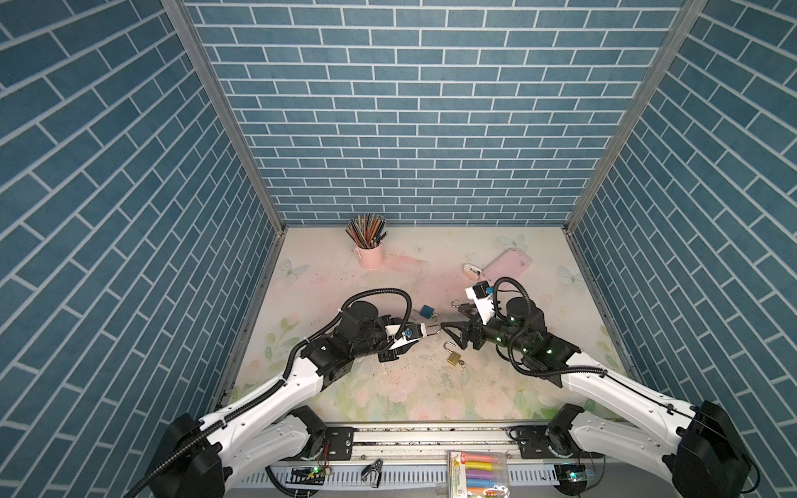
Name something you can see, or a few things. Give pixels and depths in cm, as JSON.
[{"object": "black metal clip", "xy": [378, 462], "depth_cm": 71.7}, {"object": "pink pencil cup", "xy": [372, 259], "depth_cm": 105.6}, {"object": "large brass padlock", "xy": [453, 357], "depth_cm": 88.6}, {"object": "white small device", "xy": [467, 266], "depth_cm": 107.8}]
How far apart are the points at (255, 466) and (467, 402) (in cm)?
51.3
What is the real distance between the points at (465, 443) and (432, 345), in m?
0.26
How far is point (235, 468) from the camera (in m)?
0.47
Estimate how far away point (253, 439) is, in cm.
53.4
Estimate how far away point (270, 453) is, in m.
0.55
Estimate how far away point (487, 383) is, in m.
0.85
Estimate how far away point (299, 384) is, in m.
0.51
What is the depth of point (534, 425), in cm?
77.6
